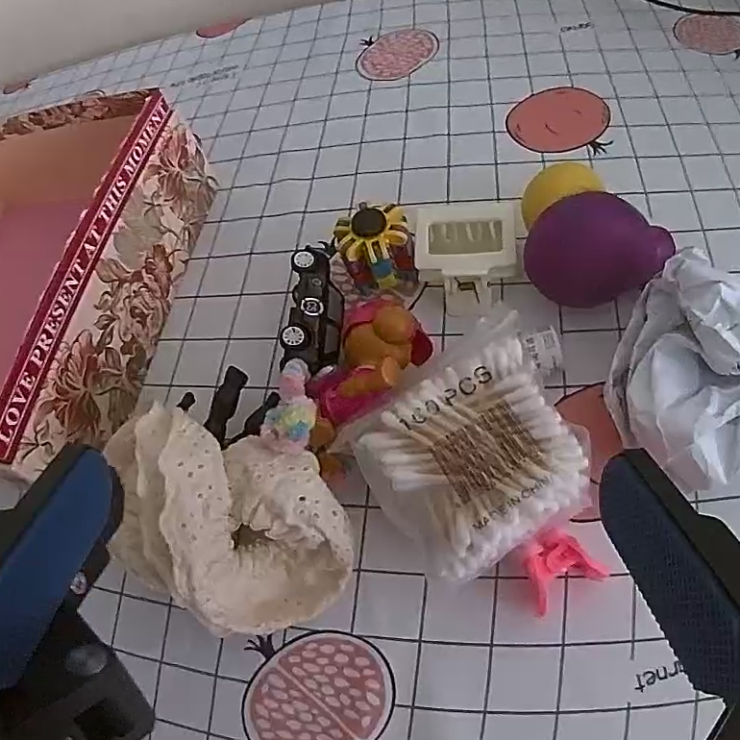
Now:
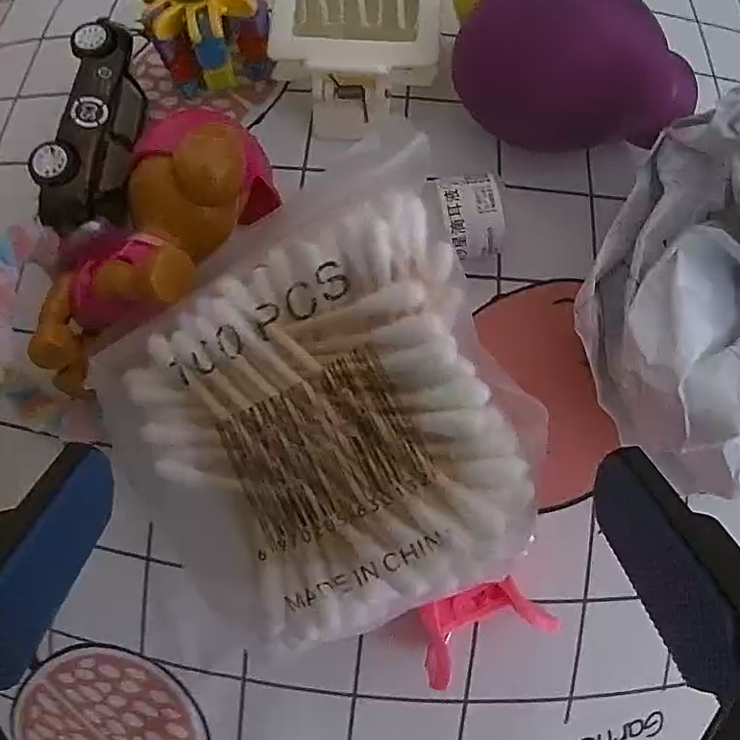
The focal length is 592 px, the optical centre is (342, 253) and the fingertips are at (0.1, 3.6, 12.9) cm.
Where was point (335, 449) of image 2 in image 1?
[491, 450]
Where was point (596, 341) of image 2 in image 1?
[619, 412]
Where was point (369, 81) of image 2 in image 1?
[477, 278]
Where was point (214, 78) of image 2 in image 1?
[383, 282]
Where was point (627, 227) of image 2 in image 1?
[628, 343]
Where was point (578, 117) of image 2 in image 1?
[601, 283]
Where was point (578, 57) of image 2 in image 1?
[599, 247]
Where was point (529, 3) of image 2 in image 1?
[567, 219]
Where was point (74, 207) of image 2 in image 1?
[310, 363]
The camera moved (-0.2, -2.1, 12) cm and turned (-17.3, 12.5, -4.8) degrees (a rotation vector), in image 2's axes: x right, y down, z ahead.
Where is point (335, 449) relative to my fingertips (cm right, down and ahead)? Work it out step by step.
In image 1: (491, 450)
Lens distortion: too large to triangulate
Depth ≈ 11.3 cm
Right of the camera ≈ -0.1 cm
Down from the camera ≈ 3.9 cm
Offset = (right, down, depth) - fingertips = (-0.1, 3.9, 11.3) - (0.1, 3.6, 12.9) = (-0.2, 0.3, -1.6) cm
Would closing now pinch that exact spot? yes
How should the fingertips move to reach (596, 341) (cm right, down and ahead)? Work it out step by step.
In image 1: (619, 412)
Lens distortion: too large to triangulate
Depth ≈ 14.0 cm
Right of the camera ≈ 6.5 cm
Down from the camera ≈ 2.2 cm
Offset = (right, down, depth) - fingertips = (6.5, 2.2, 14.0) - (0.1, 3.6, 12.9) = (6.4, -1.4, 1.1) cm
Would closing now pinch that exact spot? no
